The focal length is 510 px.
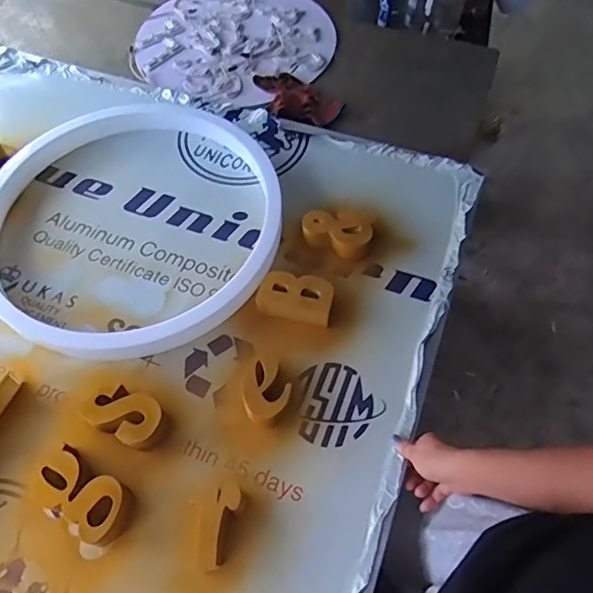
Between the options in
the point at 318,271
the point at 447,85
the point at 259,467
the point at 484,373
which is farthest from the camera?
the point at 484,373

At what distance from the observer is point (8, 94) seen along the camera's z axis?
1.08m

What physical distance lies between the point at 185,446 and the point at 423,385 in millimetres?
338

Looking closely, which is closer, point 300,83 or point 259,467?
point 259,467

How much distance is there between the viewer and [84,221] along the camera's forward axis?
2.966ft

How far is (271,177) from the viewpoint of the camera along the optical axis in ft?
2.93

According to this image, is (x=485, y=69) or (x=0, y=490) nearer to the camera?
(x=0, y=490)

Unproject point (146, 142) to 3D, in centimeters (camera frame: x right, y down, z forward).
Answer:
(-29.6, -30.5, 101.2)

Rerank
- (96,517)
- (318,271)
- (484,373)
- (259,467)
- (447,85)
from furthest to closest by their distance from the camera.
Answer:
(484,373) → (447,85) → (318,271) → (259,467) → (96,517)

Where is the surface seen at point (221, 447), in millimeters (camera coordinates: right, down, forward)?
(-101, 203, 686)

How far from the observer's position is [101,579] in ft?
1.97

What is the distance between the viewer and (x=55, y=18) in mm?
1317

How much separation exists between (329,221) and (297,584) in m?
0.52

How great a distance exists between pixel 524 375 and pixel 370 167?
36.99 inches

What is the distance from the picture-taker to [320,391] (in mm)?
729

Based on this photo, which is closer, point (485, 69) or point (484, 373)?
point (485, 69)

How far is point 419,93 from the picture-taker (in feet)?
3.69

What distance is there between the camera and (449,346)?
63.88 inches

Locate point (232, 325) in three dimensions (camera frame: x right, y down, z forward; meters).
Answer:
(-0.097, 0.044, 0.775)

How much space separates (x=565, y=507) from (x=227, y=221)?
65.3 centimetres

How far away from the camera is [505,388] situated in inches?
61.18

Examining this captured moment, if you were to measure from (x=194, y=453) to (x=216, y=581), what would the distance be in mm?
157

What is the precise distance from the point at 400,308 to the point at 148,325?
393 millimetres
